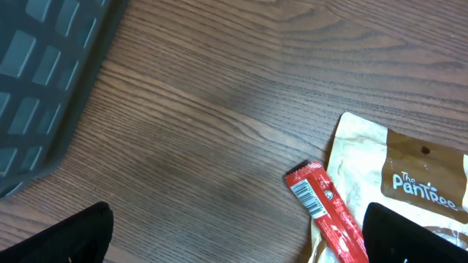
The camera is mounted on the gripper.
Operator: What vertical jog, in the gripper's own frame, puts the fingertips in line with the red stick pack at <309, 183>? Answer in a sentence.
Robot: Shift 5.8 centimetres down.
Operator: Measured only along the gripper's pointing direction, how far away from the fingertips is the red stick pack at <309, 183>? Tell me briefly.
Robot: Approx. 9.5 centimetres.
